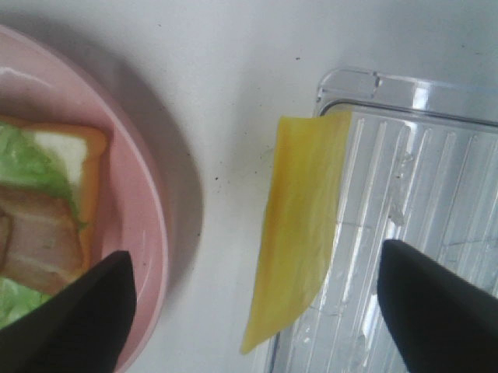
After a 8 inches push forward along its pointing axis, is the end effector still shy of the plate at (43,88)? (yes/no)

No.

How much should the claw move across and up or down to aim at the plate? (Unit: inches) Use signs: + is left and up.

(3.9, 1.6)

